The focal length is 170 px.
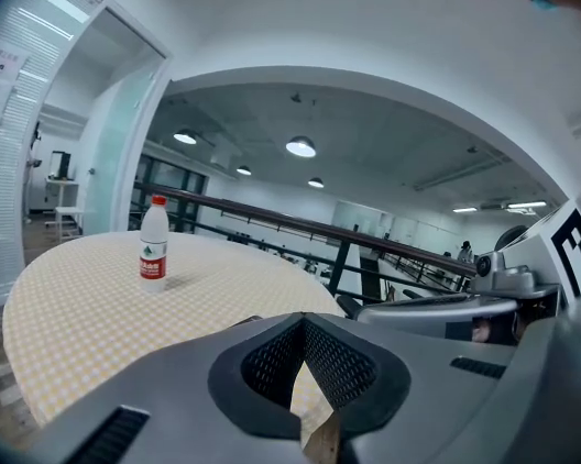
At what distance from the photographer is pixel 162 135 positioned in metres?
3.319

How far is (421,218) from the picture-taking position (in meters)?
5.244

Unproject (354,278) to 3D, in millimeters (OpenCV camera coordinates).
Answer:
(1552, 1145, 3769)

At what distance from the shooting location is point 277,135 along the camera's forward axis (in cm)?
452.3

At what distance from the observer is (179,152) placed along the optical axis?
4.133m

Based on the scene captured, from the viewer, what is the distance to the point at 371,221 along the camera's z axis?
6085 millimetres

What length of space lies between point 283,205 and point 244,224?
199.0 centimetres

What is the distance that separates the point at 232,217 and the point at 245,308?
24.231ft

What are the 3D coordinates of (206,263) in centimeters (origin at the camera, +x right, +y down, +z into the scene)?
(-31.2, 11.6, 57.9)

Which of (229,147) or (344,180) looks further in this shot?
(344,180)

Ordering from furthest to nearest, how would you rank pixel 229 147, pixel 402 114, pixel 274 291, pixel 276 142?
pixel 276 142, pixel 229 147, pixel 402 114, pixel 274 291

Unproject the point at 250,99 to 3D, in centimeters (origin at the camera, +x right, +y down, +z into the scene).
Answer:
(-90.6, -286.0, 298.4)

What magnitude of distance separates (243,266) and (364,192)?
5937mm

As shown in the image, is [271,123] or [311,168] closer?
[271,123]

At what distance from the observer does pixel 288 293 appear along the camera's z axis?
1.706 feet

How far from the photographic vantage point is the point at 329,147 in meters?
4.570

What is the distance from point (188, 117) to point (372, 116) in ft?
14.934

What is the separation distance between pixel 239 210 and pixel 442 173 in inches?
226.33

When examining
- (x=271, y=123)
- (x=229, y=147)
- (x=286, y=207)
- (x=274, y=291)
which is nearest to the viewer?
(x=274, y=291)

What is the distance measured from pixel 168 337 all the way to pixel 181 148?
558.0cm

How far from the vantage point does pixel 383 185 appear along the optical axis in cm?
529.2

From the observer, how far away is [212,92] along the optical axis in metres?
2.816
